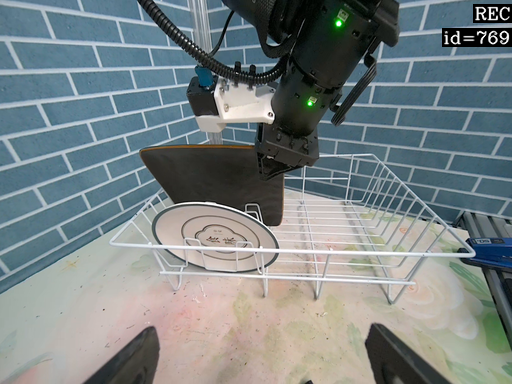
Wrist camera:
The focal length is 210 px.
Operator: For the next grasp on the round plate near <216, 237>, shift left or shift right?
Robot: Left
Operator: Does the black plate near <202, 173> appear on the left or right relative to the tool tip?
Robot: Left
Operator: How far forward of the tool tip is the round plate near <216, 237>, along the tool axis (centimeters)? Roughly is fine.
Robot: About 20 centimeters
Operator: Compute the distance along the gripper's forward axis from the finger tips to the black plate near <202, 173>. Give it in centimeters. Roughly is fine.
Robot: About 24 centimeters
